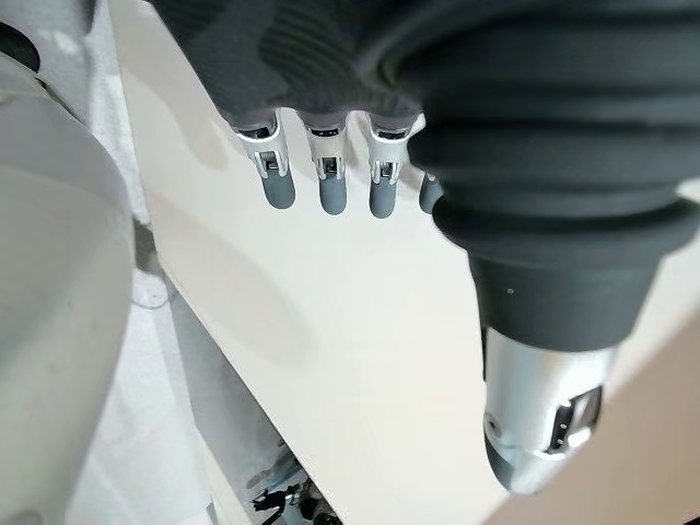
estimated depth of the surface at (493,468): 0.089 metres
the surface at (685,409) distance to camera: 0.165 metres
farther from camera (the surface at (563,163) vs the surface at (70,358)): the surface at (70,358)
depth margin the surface at (383,188) over the surface at (632,128): 0.131 metres
